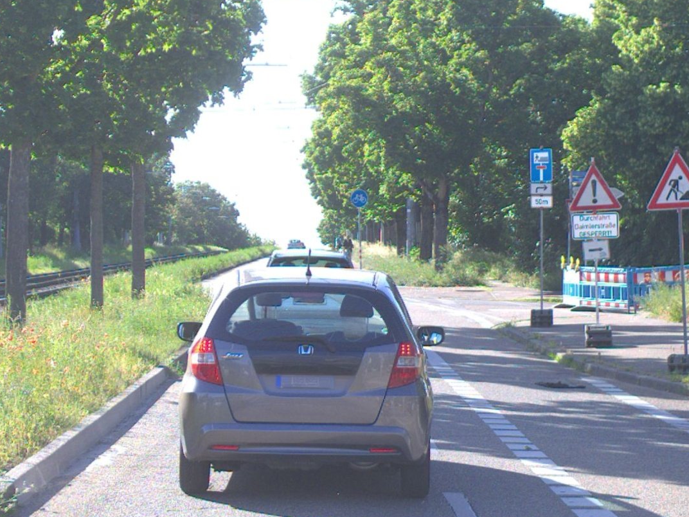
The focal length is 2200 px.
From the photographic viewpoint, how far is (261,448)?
44.4 ft

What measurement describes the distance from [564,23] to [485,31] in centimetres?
253

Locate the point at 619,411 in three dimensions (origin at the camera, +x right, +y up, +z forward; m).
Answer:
(2.96, -1.64, 23.75)

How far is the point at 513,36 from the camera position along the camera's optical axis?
7066 centimetres

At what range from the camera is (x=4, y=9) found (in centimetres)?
2727

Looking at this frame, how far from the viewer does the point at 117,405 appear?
2030 centimetres

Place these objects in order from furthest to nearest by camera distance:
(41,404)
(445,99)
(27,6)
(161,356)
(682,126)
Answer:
(445,99) > (682,126) > (27,6) > (161,356) > (41,404)

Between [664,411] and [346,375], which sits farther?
[664,411]

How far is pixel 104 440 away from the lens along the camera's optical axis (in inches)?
698

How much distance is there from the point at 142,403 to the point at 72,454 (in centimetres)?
526

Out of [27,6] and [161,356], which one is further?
[27,6]

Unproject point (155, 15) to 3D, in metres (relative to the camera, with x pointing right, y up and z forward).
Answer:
(-2.65, 3.37, 30.83)

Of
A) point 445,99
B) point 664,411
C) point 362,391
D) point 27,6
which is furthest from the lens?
point 445,99

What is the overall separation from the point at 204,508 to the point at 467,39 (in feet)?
198

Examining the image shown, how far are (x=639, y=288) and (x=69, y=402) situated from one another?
36.7m

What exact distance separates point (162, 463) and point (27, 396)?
3.78 ft

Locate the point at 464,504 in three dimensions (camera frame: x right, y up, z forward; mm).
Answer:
(792, -1619, 14569)

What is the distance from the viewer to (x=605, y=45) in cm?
7287

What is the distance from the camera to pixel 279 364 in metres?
13.6

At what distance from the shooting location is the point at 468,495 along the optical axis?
15214 mm

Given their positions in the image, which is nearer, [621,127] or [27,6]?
[27,6]

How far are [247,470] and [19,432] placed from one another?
2.27 m

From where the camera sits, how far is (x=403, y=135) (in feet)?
233
